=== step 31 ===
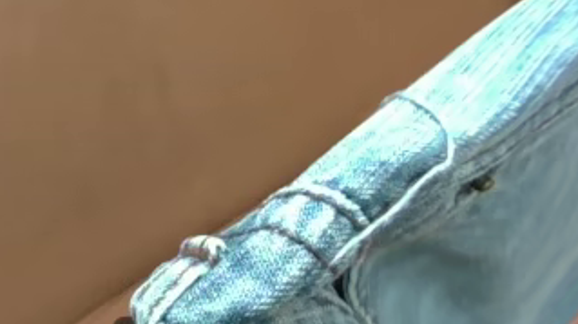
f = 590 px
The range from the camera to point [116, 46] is 25.3 in.
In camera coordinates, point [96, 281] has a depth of 31.1 in.
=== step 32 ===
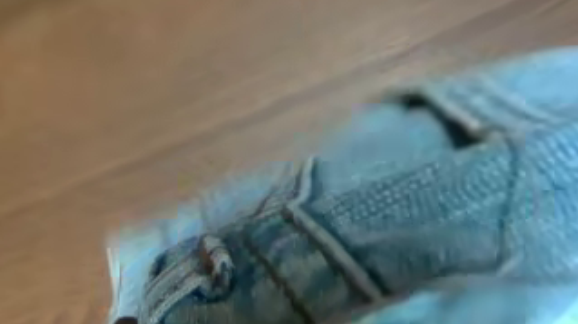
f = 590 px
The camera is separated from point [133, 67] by 17.7 in.
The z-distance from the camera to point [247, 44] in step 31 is 30.3 in.
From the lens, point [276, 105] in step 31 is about 33.9 in away.
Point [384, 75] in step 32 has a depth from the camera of 17.2 in.
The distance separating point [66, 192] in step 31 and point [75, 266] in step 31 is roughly 4.7 in.
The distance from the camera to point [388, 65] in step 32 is 17.2 in.
